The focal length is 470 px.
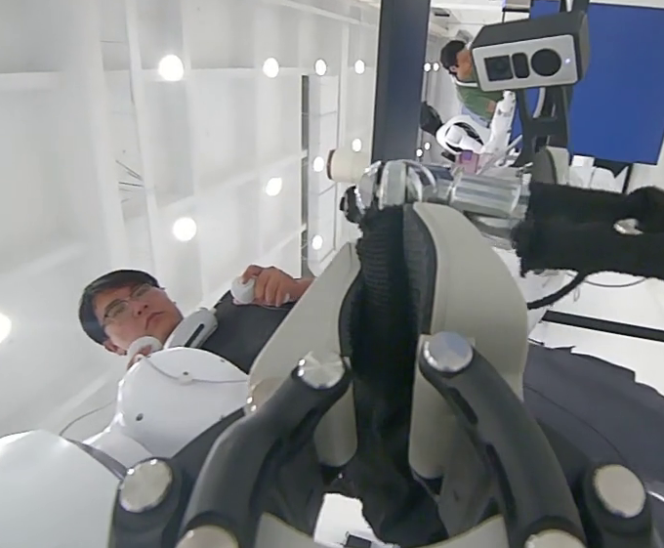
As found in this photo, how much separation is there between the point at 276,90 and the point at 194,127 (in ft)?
4.585

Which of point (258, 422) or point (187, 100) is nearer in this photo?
point (258, 422)

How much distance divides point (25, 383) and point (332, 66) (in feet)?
15.683

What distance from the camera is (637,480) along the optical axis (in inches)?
2.56

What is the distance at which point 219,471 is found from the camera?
74 mm

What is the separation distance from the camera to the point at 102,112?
3.348 meters

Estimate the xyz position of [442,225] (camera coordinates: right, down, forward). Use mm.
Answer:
(25, -11, 104)

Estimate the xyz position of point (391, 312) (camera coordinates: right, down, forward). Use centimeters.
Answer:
(1.3, 0.9, 11.0)

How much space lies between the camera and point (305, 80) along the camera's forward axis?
561.0 centimetres

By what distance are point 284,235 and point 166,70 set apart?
97.19 inches

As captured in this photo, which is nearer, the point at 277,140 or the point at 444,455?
the point at 444,455

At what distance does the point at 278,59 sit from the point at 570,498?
5685mm

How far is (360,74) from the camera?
6176 millimetres

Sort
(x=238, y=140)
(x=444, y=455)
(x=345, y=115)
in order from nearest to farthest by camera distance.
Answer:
(x=444, y=455) < (x=238, y=140) < (x=345, y=115)

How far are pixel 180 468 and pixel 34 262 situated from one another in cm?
354.3

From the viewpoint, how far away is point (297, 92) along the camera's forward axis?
555.9 centimetres

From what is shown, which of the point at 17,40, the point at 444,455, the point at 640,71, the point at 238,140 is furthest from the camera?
the point at 238,140

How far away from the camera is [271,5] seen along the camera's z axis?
16.017 ft

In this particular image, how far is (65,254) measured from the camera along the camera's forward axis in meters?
3.302

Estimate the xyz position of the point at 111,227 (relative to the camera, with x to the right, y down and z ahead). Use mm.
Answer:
(-1590, -339, 3587)

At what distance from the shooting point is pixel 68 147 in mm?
3182

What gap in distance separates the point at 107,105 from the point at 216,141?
1.184m
